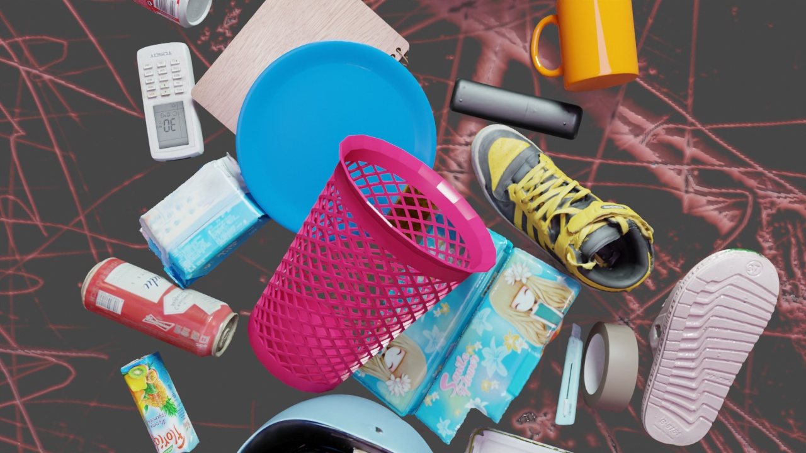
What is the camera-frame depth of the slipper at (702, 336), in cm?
64.2
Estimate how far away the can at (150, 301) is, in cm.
67.2
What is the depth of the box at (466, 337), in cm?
63.6
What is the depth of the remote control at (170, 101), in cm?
68.7
